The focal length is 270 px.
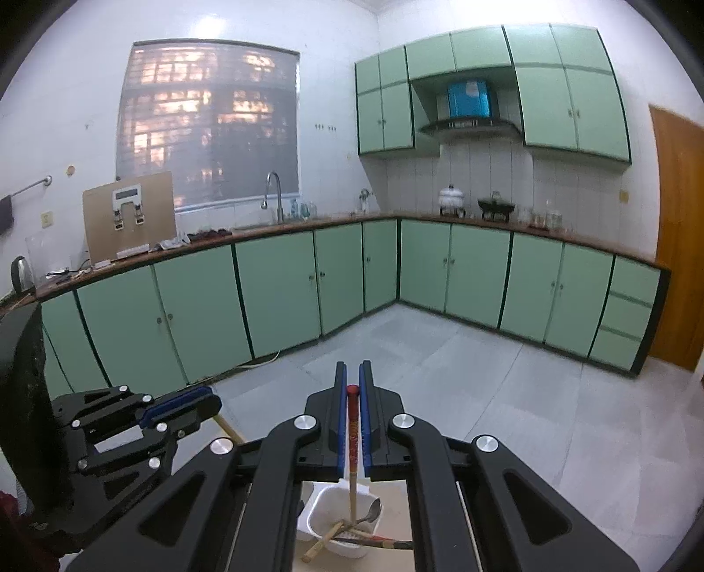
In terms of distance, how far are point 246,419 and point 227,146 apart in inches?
68.33

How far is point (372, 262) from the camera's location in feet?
6.680

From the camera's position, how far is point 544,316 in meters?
1.464

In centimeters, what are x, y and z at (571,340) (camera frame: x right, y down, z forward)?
(144.9, 26.9, 133.3)

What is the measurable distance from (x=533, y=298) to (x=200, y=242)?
1.990m

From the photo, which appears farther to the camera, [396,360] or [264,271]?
[396,360]

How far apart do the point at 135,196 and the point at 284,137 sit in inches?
49.48

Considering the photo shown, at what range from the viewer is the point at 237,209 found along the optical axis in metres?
1.729

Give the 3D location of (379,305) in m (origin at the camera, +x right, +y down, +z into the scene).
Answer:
(0.226, 0.049, 2.218)

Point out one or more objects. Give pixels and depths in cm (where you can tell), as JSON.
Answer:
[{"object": "holder", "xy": [328, 515], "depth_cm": 23.4}, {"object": "metal spoon", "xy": [372, 512], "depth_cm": 22.3}, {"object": "red-topped chopstick", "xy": [353, 440]}]

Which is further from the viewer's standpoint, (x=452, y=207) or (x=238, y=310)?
(x=452, y=207)

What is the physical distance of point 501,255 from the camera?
1.599 metres

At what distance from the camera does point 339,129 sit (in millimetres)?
2125

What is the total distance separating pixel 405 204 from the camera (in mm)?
2662

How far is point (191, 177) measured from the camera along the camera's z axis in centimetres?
142.3

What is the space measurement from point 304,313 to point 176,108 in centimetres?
169.1

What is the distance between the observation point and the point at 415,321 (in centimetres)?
206.5

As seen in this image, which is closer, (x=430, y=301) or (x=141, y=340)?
(x=141, y=340)
